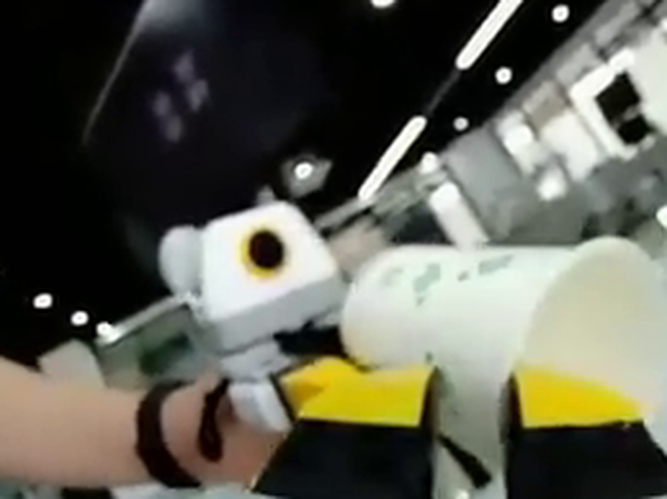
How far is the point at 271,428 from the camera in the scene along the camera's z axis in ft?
0.68

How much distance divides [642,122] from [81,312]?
6023 mm

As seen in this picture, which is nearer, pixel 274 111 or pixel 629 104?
pixel 274 111

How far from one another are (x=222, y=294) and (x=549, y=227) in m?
5.44

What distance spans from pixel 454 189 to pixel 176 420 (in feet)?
18.51

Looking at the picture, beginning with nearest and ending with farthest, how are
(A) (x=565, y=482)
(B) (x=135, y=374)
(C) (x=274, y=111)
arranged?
(A) (x=565, y=482) → (C) (x=274, y=111) → (B) (x=135, y=374)

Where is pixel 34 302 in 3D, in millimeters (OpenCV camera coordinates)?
(-3002, 674, 4894)

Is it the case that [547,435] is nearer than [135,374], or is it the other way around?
[547,435]

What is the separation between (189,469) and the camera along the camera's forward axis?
318mm

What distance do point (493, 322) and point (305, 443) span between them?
0.196 ft

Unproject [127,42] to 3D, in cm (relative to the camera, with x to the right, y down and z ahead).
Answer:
(-35.5, -31.5, 81.5)

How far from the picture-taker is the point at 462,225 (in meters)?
5.73

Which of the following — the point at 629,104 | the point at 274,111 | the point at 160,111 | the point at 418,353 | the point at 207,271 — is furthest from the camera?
the point at 629,104

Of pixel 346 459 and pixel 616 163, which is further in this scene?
pixel 616 163

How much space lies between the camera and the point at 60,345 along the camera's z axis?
5.92 meters

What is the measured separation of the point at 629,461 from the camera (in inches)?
2.87

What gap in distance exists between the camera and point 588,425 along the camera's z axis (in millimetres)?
85

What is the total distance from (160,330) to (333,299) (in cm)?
627.5

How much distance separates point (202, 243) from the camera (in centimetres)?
29.0

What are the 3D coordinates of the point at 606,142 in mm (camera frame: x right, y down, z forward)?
(2719, -1015, 4914)

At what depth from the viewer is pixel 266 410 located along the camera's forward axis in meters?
0.20

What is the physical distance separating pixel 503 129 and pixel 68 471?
5.64m

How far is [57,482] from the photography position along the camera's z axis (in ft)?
1.20
